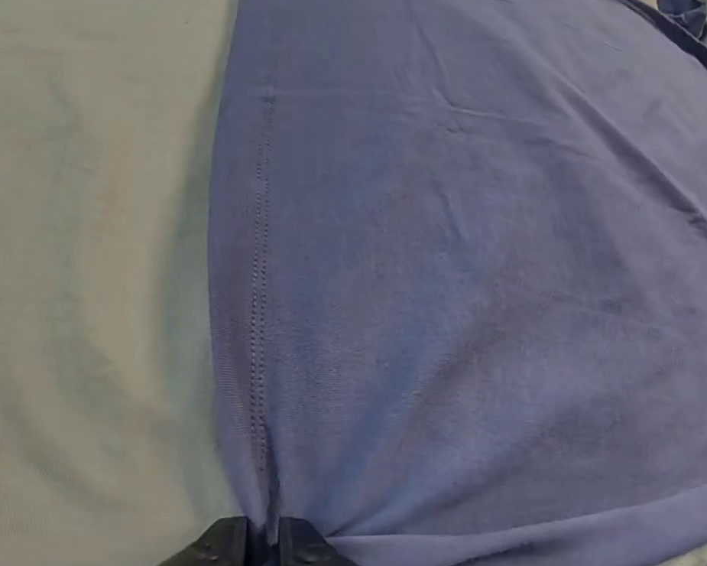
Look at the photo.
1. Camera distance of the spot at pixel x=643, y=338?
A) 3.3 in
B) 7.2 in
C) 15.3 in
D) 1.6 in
B
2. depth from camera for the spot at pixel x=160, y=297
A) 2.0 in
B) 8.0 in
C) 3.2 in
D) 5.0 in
D
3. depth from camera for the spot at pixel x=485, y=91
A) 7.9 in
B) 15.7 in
A
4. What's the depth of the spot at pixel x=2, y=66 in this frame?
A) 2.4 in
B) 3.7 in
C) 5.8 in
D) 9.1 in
C
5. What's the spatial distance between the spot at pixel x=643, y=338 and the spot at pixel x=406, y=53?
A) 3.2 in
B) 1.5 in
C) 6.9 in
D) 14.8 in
C
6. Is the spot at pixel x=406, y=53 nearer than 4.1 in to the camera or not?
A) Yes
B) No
B
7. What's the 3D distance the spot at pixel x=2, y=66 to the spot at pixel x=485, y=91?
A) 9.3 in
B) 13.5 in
A
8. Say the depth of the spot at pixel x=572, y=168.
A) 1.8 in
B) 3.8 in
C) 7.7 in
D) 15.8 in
C
